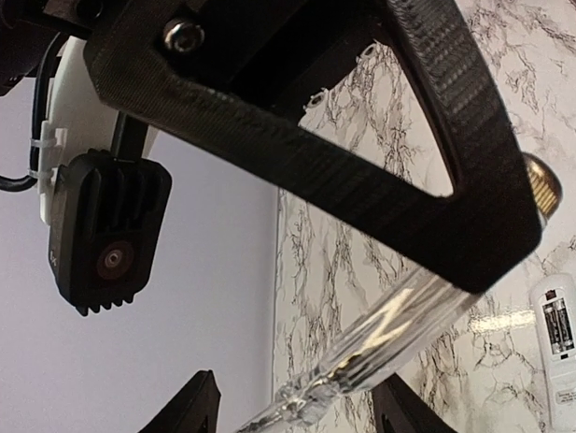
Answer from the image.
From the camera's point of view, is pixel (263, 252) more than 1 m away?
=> no
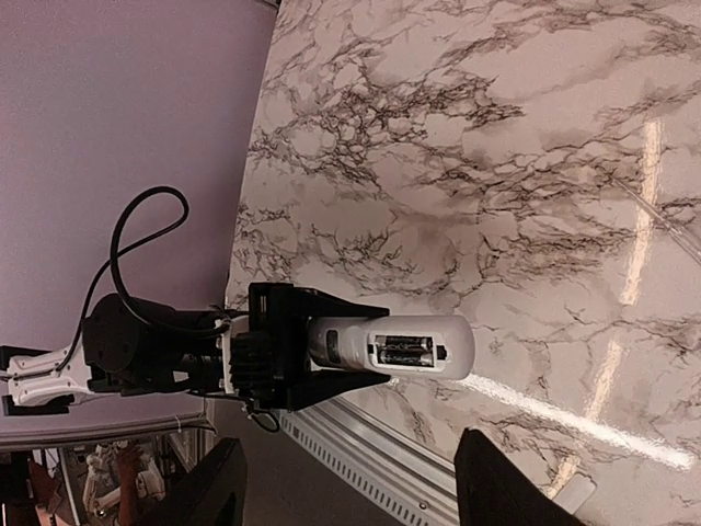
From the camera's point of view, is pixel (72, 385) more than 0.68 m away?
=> no
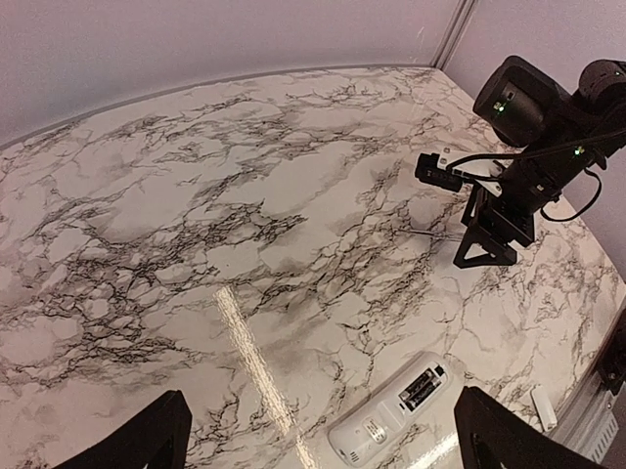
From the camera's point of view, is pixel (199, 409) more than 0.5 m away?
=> no
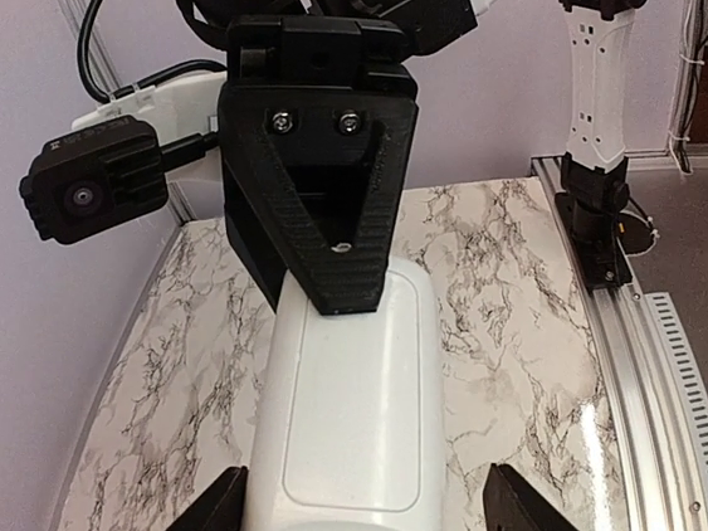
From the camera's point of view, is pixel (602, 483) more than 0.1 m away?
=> yes
